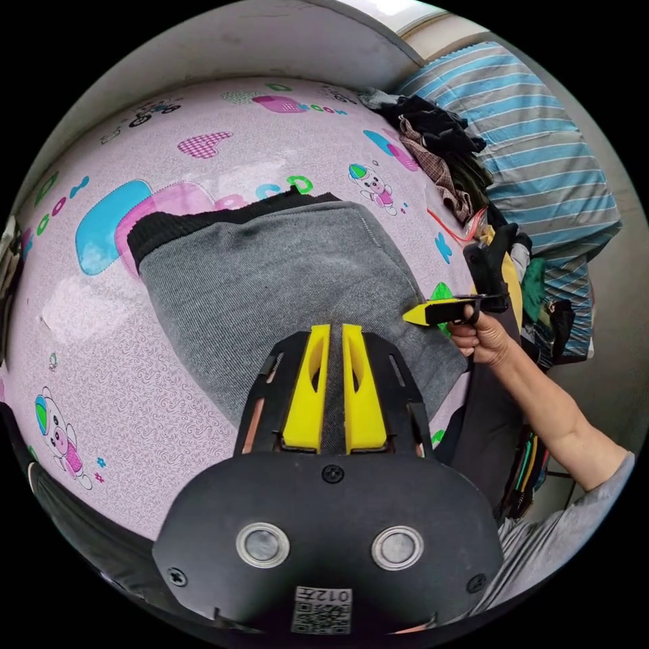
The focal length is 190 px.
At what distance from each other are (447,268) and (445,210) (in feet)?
0.858

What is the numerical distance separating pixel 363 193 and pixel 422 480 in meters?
0.398

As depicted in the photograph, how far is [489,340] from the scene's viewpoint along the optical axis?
0.630 feet

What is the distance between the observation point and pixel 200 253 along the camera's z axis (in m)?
0.139

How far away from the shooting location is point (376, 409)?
0.236 feet

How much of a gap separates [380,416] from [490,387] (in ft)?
1.399

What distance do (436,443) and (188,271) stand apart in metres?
0.475

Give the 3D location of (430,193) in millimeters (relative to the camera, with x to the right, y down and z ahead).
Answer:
(323, -424, 447)

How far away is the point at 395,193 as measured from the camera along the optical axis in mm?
350

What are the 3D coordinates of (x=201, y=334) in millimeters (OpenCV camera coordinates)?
(-94, 4, 125)

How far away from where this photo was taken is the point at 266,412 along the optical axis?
7.0cm

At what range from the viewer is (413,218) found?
1.195 ft

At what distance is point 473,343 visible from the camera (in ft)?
0.687

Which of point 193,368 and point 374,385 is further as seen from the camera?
point 193,368

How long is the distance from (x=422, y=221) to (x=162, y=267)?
0.501 m

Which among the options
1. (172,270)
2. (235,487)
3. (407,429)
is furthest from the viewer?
(172,270)

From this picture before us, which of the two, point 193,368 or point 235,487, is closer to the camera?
point 235,487

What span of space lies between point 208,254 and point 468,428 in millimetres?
513

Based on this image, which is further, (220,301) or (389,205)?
(389,205)

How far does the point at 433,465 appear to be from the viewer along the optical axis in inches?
1.80

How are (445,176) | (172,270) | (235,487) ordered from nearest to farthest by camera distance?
1. (235,487)
2. (172,270)
3. (445,176)

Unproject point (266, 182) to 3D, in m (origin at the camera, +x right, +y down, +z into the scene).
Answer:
(-0.086, -0.209, 0.215)

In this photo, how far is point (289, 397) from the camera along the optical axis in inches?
3.02
